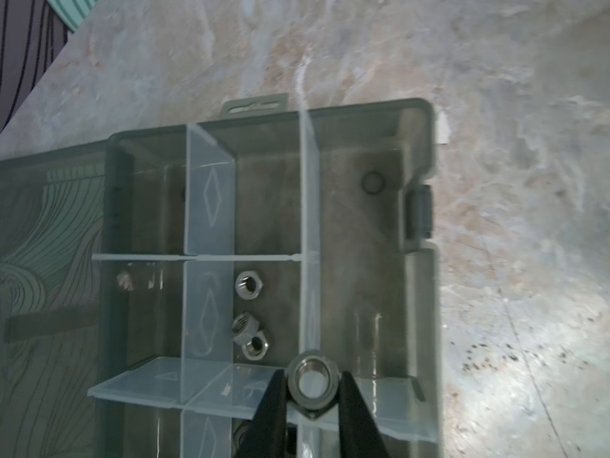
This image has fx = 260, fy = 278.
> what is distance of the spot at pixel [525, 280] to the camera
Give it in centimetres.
15.6
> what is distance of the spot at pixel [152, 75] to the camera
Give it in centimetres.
22.5
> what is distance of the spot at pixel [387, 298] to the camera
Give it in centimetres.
16.8
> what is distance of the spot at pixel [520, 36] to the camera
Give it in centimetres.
16.2
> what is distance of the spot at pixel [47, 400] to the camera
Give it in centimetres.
22.4
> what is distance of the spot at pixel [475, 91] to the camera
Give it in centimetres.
16.7
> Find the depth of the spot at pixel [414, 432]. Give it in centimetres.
11.8
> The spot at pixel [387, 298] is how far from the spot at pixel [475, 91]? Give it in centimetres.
14.1
